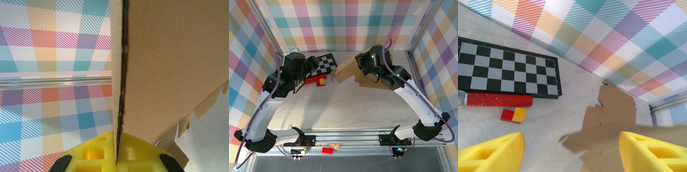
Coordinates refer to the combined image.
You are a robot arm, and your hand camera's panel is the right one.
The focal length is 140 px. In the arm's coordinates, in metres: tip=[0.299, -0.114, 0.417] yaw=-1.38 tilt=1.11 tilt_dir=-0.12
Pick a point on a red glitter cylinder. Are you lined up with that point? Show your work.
Red glitter cylinder: pixel (498, 99)
Going straight down, the gripper lands at: (495, 167)
Gap right in the image: about -0.039 m (measured in the arm's xy plane; from this camera angle, the point appears right of the landing spot)
Gap up in the image: about 0.177 m
Image right, in the arm's axes = (cos(yaw), sin(yaw)) = (cos(-1.38), sin(-1.38)) = (0.190, -0.982)
Image up, in the arm's axes = (-sin(yaw), cos(yaw)) = (0.982, 0.190)
Move = gap right * image right + gap up * image up = -0.039 * (0.190, -0.982) + 0.177 * (0.982, 0.190) = (0.166, 0.072) m
Target = tip + move = (0.299, -0.114) + (0.166, 0.072) = (0.465, -0.042) m
Distance to move = sqrt(0.166^2 + 0.072^2) = 0.181 m
Lined up (within 0.02 m)? 0.181 >= 0.02, so no
